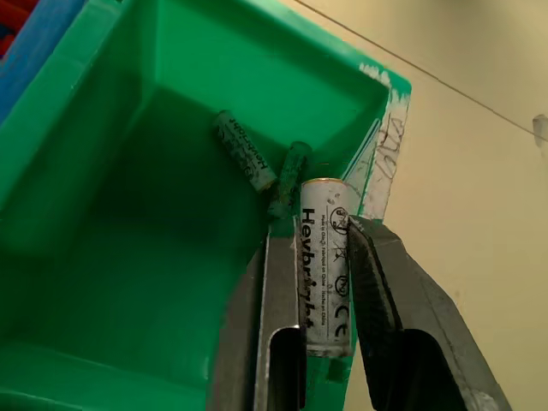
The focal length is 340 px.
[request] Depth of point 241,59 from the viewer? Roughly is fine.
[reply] Approximately 15 cm.
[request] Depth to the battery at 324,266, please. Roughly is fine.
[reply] Approximately 9 cm.
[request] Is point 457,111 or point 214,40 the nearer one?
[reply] Point 214,40.
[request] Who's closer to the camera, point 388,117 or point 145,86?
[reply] Point 388,117.
